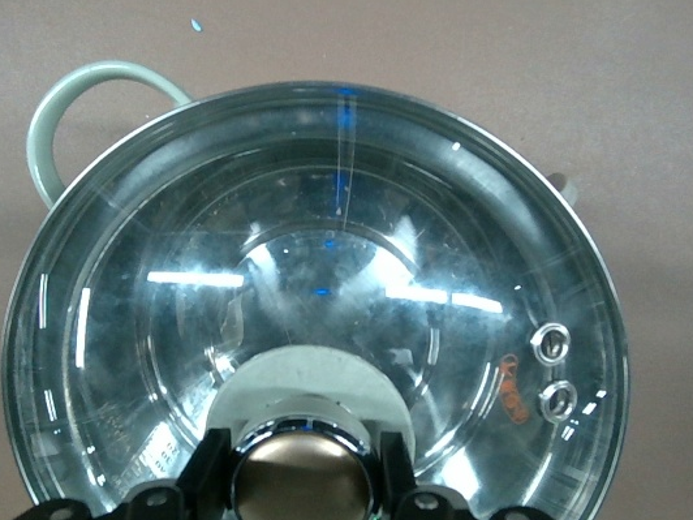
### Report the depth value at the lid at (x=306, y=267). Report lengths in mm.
Maybe 180mm.

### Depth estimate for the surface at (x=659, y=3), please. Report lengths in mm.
295mm from the camera.

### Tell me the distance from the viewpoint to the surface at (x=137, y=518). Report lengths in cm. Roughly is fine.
Estimated at 10cm.

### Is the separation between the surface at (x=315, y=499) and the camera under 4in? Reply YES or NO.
NO

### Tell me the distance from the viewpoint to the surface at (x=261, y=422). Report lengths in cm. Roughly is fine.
Roughly 13cm from the viewpoint.

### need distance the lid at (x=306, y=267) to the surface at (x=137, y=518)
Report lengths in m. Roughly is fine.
About 0.10m apart.

